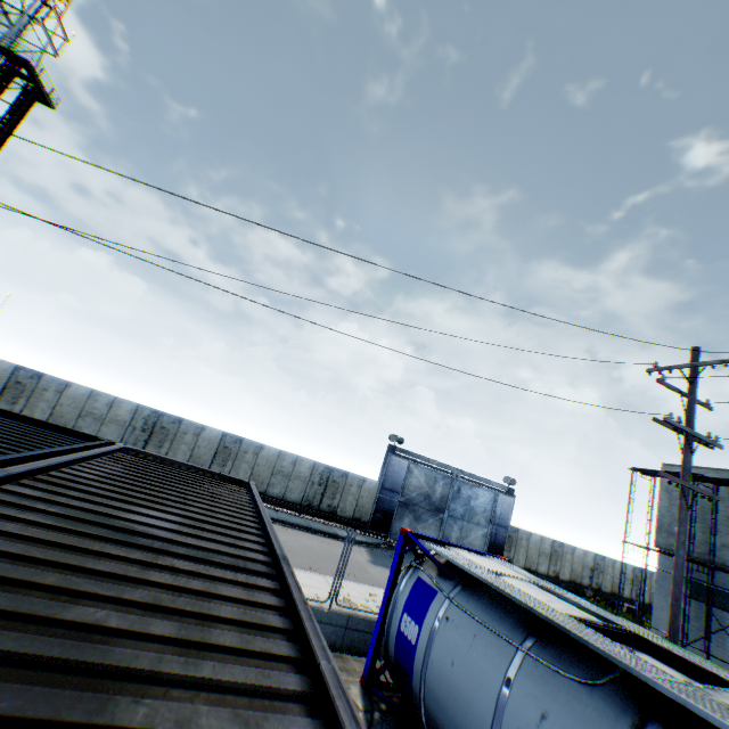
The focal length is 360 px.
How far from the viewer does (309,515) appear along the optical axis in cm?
2341

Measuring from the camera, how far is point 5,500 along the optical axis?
281 centimetres

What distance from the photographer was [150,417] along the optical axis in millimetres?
21172

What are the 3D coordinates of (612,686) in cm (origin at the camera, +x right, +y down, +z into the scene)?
(267, 347, 393)

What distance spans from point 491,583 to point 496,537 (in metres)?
25.9

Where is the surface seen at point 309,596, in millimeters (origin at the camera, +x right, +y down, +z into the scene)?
(-1638, 6871, 10805)

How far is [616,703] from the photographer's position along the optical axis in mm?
3773

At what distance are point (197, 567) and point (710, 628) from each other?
27218mm

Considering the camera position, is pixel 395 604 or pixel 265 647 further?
pixel 395 604

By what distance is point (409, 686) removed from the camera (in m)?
6.29

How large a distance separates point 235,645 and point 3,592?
3.70 feet

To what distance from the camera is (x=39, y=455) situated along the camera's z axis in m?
4.09

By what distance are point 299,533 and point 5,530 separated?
18.5 metres

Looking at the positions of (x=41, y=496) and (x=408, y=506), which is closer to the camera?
(x=41, y=496)

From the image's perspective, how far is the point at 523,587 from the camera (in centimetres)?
616

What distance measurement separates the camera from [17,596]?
1750mm

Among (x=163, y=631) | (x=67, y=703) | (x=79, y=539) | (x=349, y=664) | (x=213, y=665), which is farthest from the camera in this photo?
(x=349, y=664)

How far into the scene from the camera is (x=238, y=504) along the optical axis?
218 inches

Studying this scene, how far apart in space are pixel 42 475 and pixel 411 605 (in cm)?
625

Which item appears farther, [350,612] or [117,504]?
[350,612]

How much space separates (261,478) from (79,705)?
2298 centimetres

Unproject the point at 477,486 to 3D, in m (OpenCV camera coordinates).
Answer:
(8.77, 9.47, 28.20)

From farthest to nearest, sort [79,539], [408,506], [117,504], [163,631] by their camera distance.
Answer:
[408,506]
[117,504]
[79,539]
[163,631]
